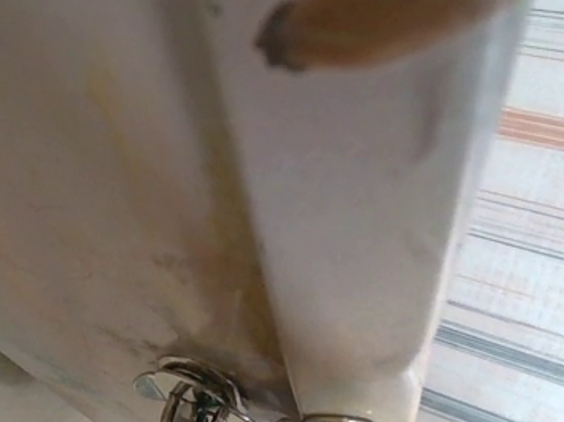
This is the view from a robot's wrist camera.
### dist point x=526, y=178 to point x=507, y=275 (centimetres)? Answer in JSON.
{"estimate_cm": 10.0}

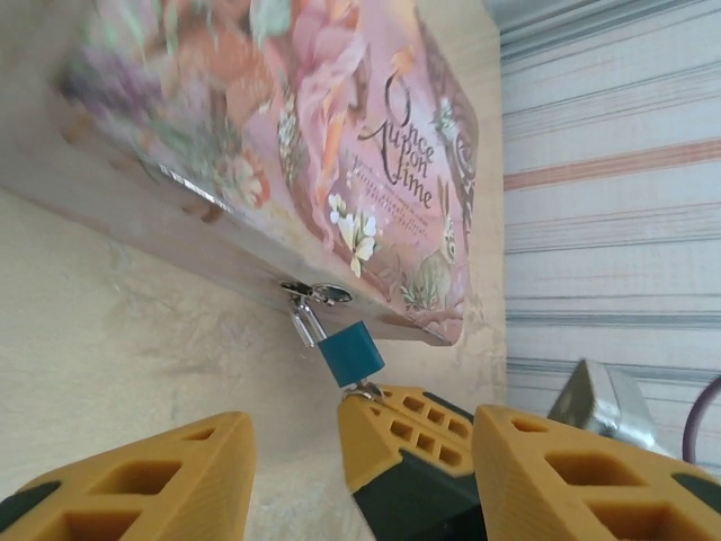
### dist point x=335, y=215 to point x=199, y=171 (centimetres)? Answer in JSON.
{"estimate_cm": 6.6}

